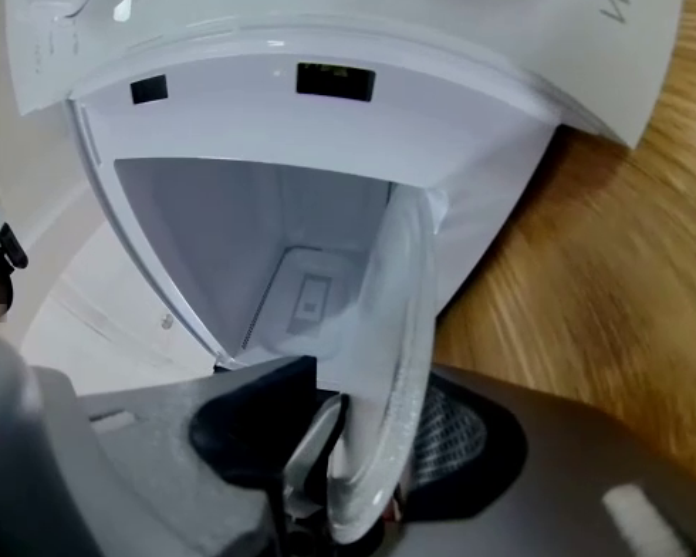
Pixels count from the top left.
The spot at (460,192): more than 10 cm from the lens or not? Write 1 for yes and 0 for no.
0
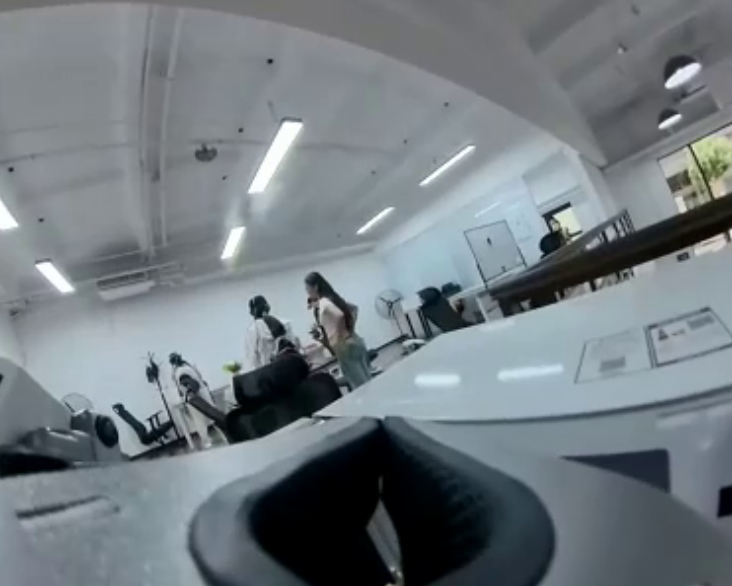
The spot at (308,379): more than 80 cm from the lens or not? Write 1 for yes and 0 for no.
1
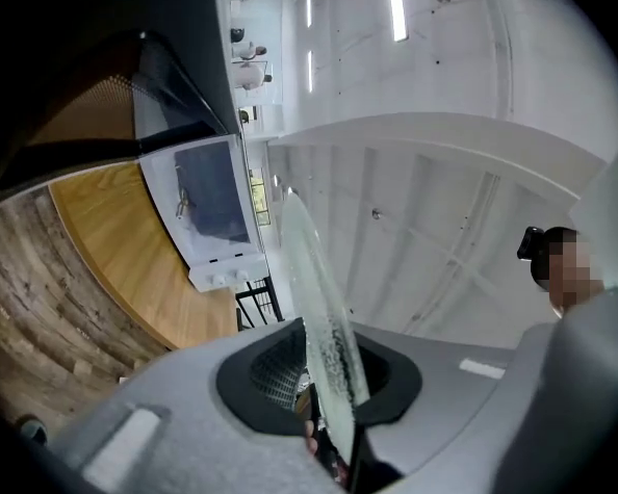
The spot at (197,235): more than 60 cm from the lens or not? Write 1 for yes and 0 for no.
0
